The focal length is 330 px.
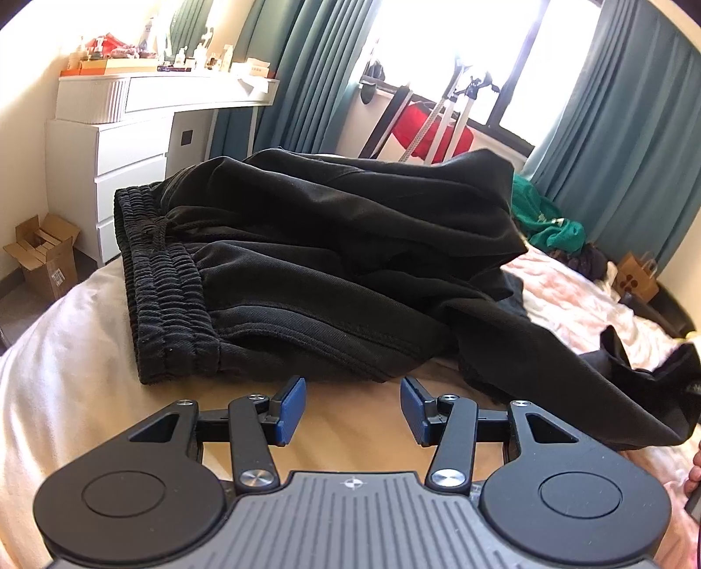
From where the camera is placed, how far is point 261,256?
23.3cm

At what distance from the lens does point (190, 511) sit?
0.047 meters

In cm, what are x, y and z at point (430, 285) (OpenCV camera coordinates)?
(6.9, -2.0, 29.3)

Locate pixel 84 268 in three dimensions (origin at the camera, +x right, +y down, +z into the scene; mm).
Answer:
(-1079, -153, 966)

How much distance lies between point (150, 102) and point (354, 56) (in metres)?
1.162

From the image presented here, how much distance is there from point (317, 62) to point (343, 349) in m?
1.905

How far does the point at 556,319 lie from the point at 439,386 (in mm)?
402

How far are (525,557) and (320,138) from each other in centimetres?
196.7

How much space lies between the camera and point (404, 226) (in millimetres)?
310

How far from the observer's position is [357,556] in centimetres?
4.1

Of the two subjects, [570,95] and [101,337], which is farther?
[570,95]

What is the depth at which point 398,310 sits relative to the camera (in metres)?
0.263

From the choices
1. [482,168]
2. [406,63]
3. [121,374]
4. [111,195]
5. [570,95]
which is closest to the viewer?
[121,374]

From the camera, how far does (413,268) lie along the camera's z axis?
0.321 meters

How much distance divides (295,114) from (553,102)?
157.7 cm

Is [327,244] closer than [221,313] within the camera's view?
No

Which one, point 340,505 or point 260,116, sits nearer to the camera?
point 340,505

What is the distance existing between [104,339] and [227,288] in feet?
0.365

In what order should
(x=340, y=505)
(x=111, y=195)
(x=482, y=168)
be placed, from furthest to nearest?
(x=111, y=195), (x=482, y=168), (x=340, y=505)

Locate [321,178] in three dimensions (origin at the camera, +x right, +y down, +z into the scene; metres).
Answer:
(-0.038, -0.147, 0.355)

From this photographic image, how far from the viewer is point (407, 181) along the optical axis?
0.326 meters

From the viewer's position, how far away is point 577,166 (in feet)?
4.681

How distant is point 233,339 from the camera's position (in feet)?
0.641
